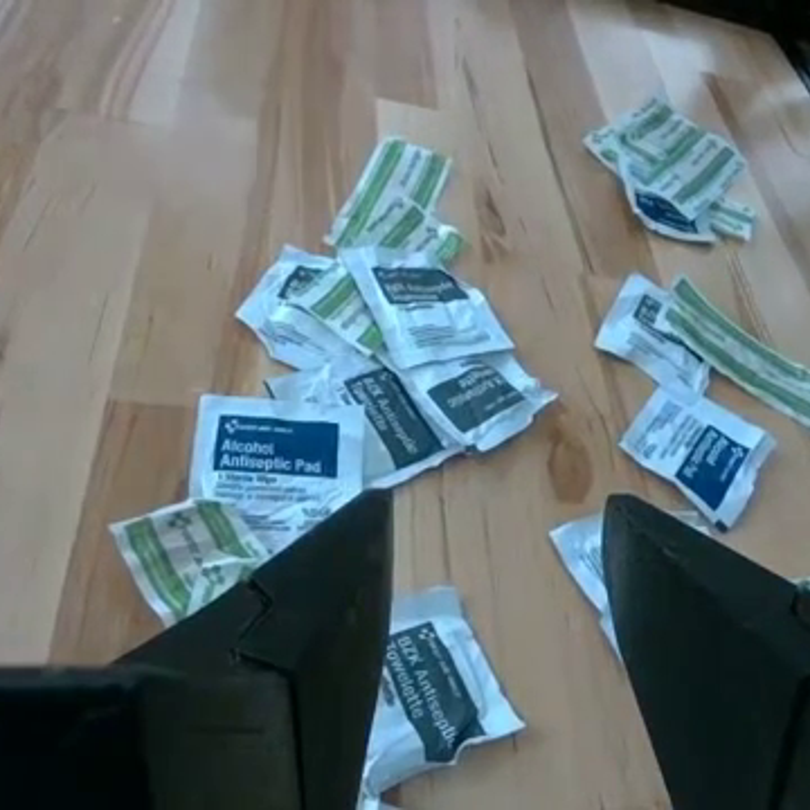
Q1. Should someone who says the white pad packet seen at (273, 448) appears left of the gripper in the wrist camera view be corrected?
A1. no

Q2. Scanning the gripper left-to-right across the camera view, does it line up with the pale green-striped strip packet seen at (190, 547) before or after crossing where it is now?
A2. before

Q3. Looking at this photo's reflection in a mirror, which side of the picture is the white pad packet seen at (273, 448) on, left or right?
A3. right

